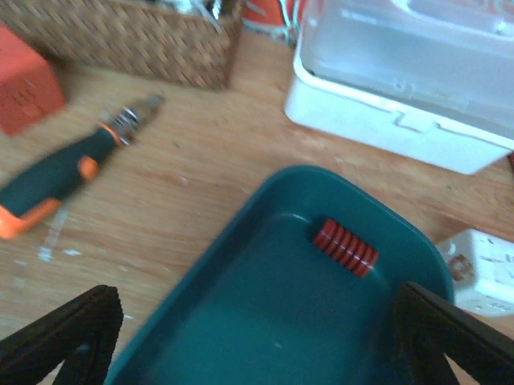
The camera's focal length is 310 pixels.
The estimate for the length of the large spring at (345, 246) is 5.4 centimetres.
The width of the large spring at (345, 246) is 2.8 centimetres.
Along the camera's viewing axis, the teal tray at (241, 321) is 24.4 centimetres out.
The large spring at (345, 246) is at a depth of 26.8 centimetres.
